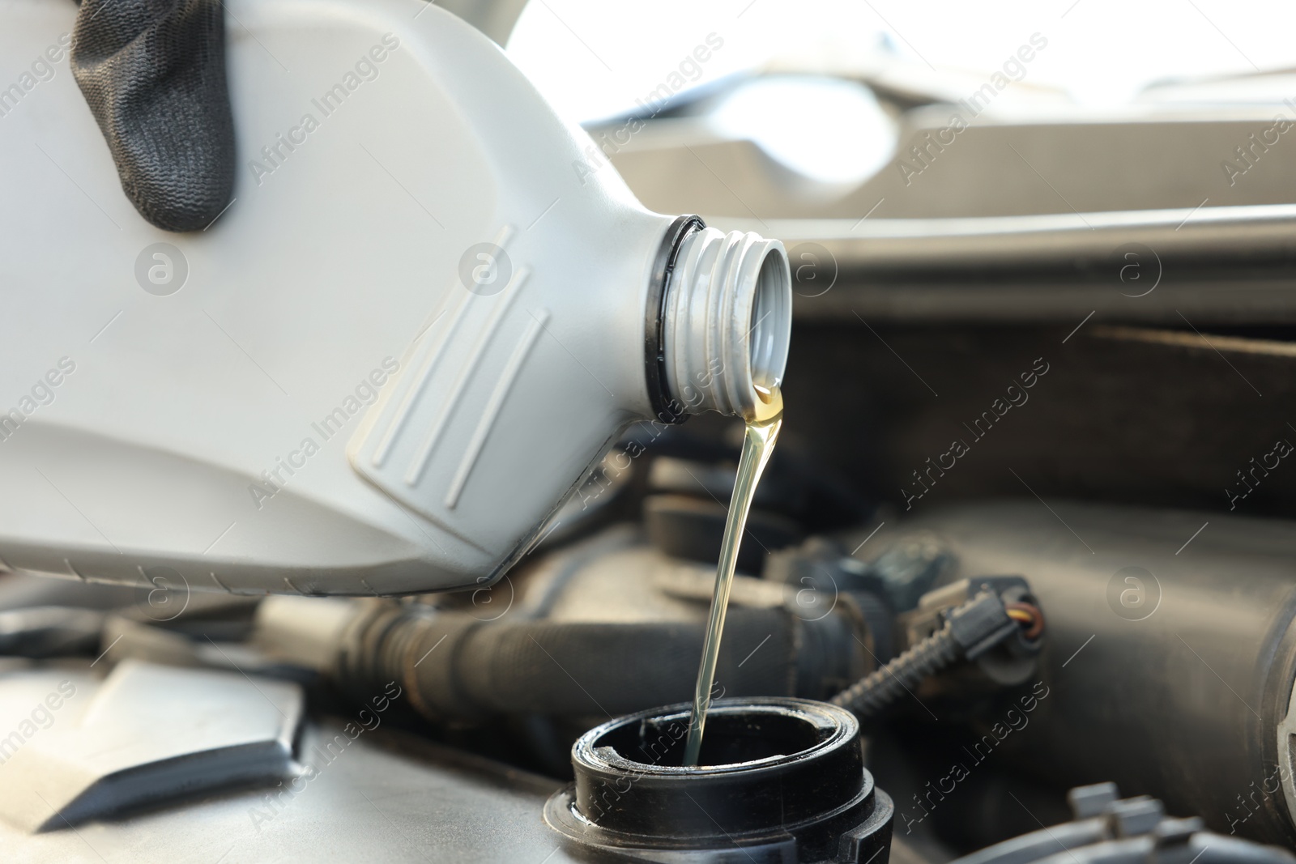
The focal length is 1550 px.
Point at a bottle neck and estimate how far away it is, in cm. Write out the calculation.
Position in the image: (723, 321)
Edges: (710, 410), (738, 231)
Size in pixels = √((738 − 710)² + (410 − 231)²) = 181 px
Physical size ≈ 3.9 cm
Depth = focal length × physical size / size in pixels = 1550 × 3.9 / 181 = 33.4 cm
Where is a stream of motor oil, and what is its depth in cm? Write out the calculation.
Position in the image: (729, 551)
Edges: (684, 766), (775, 385)
Size in pixels = √((775 − 684)² + (766 − 385)²) = 392 px
Physical size ≈ 9.1 cm
Depth = focal length × physical size / size in pixels = 1550 × 9.1 / 392 = 36.0 cm
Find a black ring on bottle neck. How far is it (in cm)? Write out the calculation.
Position in the image: (658, 321)
Edges: (658, 417), (675, 218)
Size in pixels = √((675 − 658)² + (417 − 218)²) = 200 px
Physical size ≈ 4.4 cm
Depth = focal length × physical size / size in pixels = 1550 × 4.4 / 200 = 34.1 cm
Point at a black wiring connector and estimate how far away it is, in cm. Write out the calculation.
Position in the image: (935, 653)
Edges: (846, 708), (1017, 604)
Size in pixels = √((1017 − 846)² + (708 − 604)²) = 200 px
Physical size ≈ 4.9 cm
Depth = focal length × physical size / size in pixels = 1550 × 4.9 / 200 = 38.0 cm
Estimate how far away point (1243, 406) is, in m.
0.411
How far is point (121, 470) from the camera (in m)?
0.355
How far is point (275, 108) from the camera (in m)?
0.351
